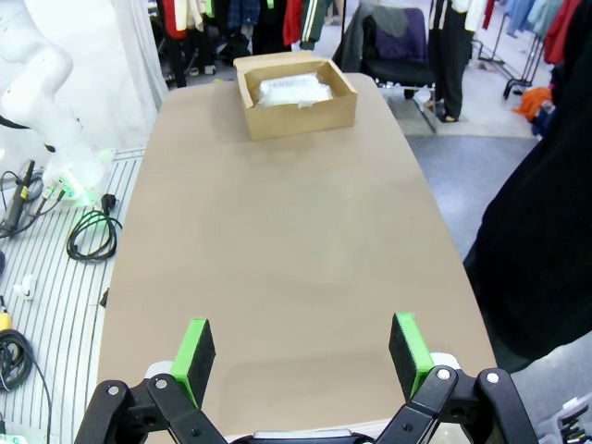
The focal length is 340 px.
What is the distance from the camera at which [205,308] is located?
486 millimetres

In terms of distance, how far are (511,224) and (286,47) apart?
63.64 inches

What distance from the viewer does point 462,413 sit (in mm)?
86

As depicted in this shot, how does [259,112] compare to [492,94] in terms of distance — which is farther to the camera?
[492,94]

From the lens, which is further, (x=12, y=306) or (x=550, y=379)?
(x=550, y=379)

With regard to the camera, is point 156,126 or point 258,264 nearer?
point 258,264

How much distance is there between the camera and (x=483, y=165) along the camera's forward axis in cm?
201.3

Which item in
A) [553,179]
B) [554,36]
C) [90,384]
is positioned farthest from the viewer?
[554,36]

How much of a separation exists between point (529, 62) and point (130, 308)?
385.7cm

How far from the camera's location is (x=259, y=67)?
767 millimetres

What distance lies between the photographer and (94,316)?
0.606m

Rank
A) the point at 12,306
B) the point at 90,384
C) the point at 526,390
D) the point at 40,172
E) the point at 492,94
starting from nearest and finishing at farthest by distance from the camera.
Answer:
the point at 90,384 → the point at 12,306 → the point at 40,172 → the point at 526,390 → the point at 492,94

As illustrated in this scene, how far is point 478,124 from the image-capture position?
7.527ft

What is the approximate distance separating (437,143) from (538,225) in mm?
1853

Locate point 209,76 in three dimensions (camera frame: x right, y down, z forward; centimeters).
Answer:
(-74.7, -131.1, 263.2)

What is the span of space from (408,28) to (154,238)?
2.222 m

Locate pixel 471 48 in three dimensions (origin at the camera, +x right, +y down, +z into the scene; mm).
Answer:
(1275, -1316, 1980)

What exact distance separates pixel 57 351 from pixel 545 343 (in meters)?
0.974

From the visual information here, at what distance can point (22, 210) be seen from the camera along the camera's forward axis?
786mm

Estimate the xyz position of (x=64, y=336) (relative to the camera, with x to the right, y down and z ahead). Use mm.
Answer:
(-496, 229, 575)

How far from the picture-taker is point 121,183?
833mm

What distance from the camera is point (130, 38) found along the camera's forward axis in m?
1.516

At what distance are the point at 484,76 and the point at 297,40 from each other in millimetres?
2356
